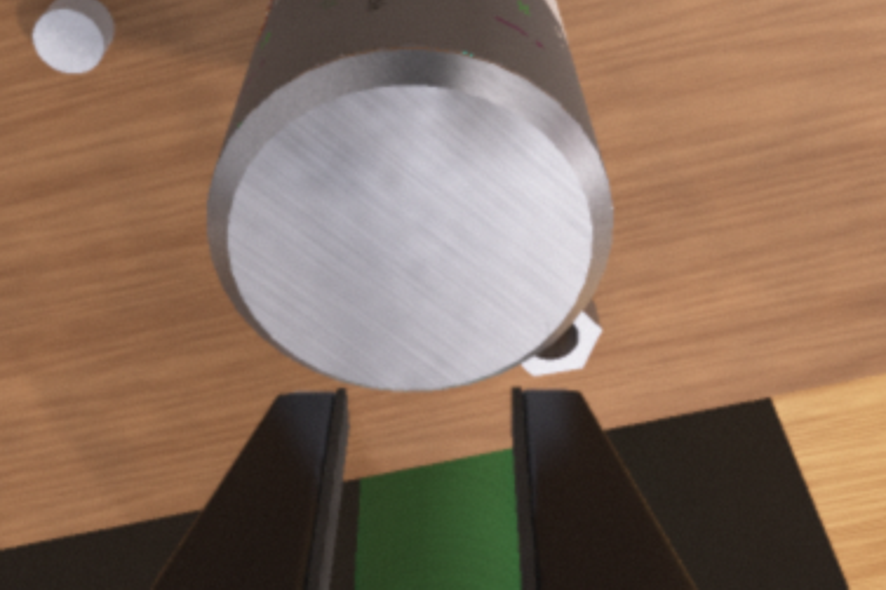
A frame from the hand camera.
How much should the claw move across and up or down to aim at the can at (410, 142)? (Unit: inches) Use signs: + is right and up. -> -0.1, 0.6
From the hand camera, give the spot at (8, 525)'s vertical offset from the gripper centerline. (Unit: inches) Positive means up. -> -7.6
State the lateral offset of the cap at (74, 34) with respect to the gripper tips. (Unit: inches) Use signs: + is right. -> -3.6
Horizontal alignment with the spot at (8, 525) requires moving which way, left or right? -> left
